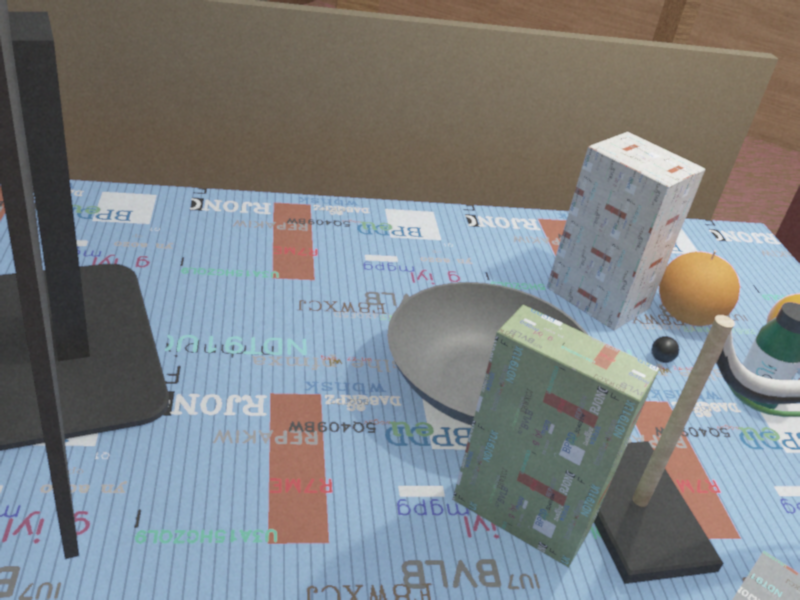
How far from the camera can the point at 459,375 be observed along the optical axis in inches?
29.13

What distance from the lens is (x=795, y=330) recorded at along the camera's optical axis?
0.719 m

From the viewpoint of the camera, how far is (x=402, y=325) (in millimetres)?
737

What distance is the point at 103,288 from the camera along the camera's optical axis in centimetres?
76.1

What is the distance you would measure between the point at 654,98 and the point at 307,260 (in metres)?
0.546

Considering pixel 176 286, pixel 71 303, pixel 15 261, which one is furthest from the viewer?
pixel 176 286

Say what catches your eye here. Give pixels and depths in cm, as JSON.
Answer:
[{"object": "box", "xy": [550, 431], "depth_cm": 54.2}, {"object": "ball", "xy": [665, 349], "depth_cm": 78.6}]

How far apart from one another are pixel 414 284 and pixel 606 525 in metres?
0.336

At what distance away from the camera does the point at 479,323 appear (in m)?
0.785

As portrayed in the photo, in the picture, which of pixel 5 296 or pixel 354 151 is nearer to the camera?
pixel 5 296

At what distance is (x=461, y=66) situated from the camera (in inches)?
40.73

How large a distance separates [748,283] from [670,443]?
43.6cm

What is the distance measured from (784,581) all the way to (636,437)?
16.8cm

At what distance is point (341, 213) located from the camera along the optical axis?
3.114 feet

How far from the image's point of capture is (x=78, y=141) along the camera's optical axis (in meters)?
1.036

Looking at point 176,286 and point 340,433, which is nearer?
point 340,433

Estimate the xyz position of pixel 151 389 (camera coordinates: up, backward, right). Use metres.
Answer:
(-0.073, -0.664, -0.203)

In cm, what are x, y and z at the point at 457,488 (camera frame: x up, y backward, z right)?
(-14.3, -61.7, 4.4)
